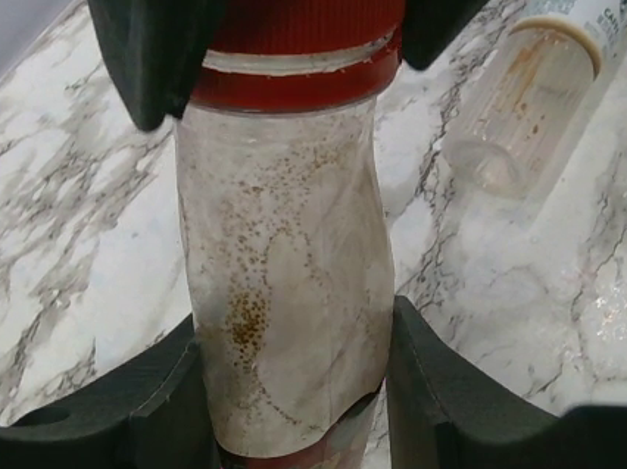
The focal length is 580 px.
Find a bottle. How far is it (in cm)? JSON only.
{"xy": [502, 137], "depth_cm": 27.6}
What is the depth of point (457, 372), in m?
0.10
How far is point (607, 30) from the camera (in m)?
0.30
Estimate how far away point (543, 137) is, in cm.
28.3
